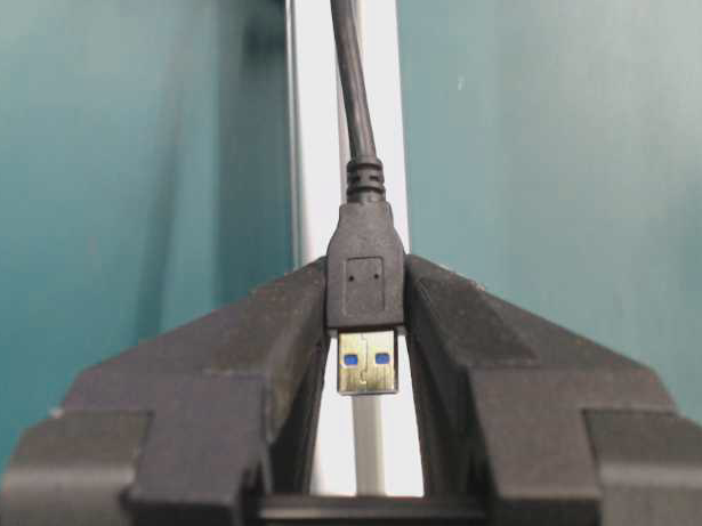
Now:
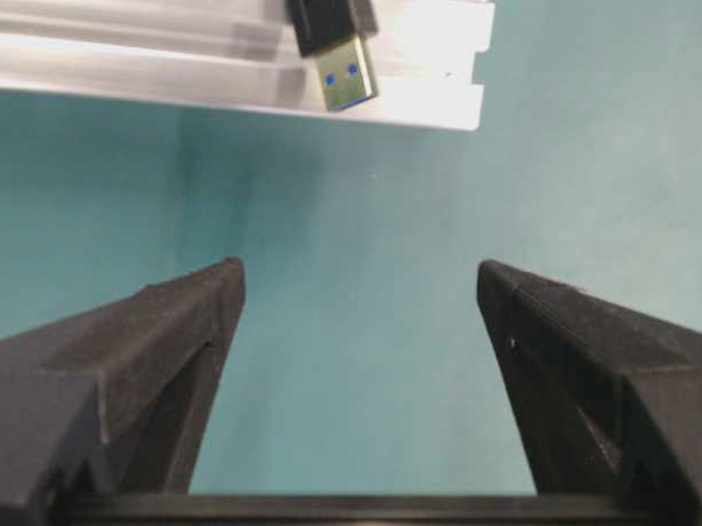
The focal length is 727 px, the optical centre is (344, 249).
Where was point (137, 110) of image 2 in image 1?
out of view
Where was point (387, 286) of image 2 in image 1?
out of view
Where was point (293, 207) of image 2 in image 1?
out of view
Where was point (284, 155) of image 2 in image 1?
out of view
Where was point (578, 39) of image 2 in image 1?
out of view
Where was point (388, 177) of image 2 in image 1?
out of view
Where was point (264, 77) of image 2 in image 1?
out of view
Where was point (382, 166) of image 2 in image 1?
out of view
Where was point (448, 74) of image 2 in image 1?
out of view
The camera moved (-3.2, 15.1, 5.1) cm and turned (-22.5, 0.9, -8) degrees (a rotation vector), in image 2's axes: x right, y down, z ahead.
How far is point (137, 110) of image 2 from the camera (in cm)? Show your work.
Match in image 1: out of view, so can't triangulate
Depth by eye ≈ 18.4 cm
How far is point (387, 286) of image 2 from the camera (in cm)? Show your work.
Match in image 1: out of view, so can't triangulate
Depth by eye ≈ 20.8 cm
